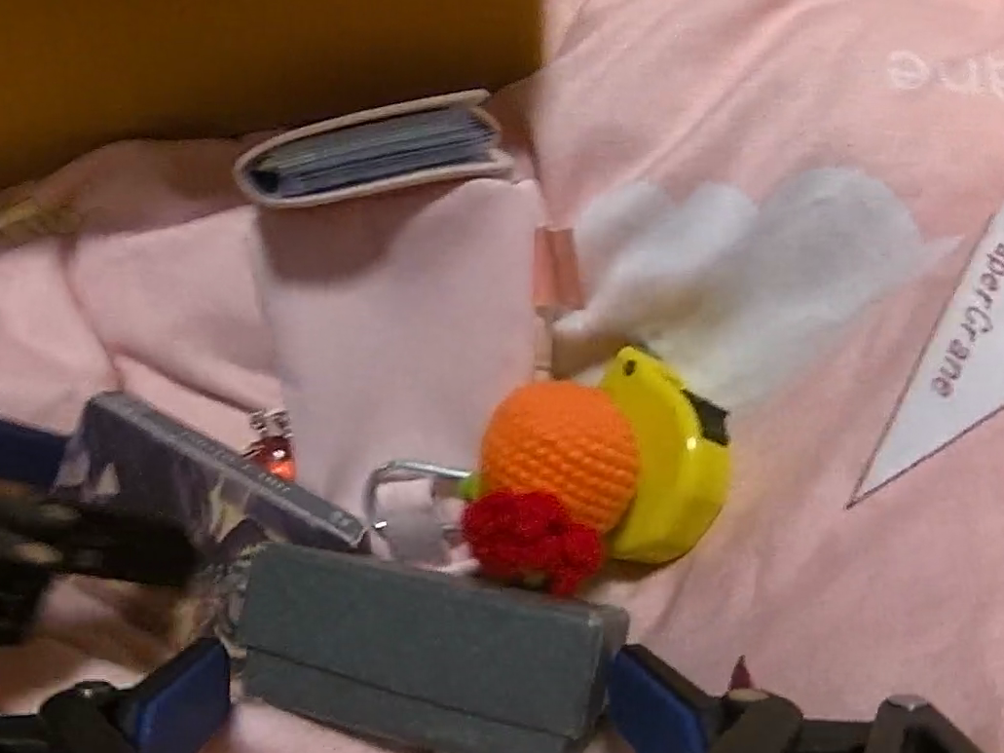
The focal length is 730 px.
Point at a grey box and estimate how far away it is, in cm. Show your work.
Location: (424, 663)
Endpoints: (408, 745), (443, 574)
Size in pixels = √((443 - 408)² + (745 - 574)²) = 175 px
Physical size ≈ 3.2 cm
Depth = focal length × physical size / size in pixels = 730 × 3.2 / 175 = 13.3 cm
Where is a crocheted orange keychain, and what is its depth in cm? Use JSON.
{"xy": [554, 449], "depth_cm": 17.0}
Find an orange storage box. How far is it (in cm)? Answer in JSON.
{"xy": [200, 11], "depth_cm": 18.8}
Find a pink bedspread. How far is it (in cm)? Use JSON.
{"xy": [871, 69], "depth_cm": 15.4}
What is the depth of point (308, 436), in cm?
21.0
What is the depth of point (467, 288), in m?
0.20
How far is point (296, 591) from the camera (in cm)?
13.5
